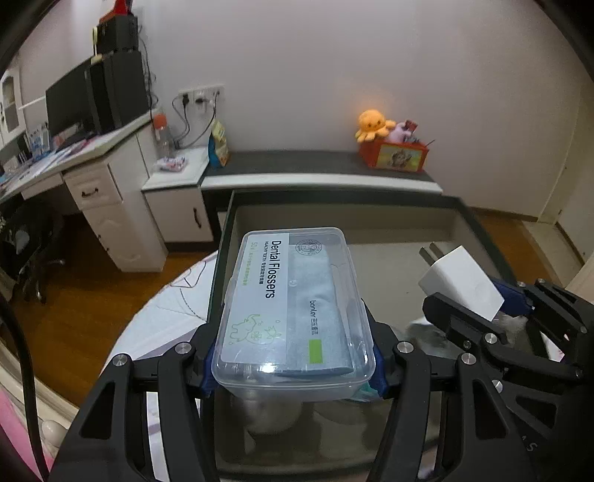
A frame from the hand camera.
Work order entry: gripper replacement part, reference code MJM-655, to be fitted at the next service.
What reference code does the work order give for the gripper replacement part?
MJM-655

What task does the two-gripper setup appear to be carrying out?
Handling small items over a bin

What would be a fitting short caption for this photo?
Grippers at work in a home office

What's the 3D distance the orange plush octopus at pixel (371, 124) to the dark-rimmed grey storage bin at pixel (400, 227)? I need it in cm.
88.7cm

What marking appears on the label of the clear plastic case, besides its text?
There is a green outline drawing on the white part of the label.

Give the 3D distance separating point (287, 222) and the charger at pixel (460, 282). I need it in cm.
17.2cm

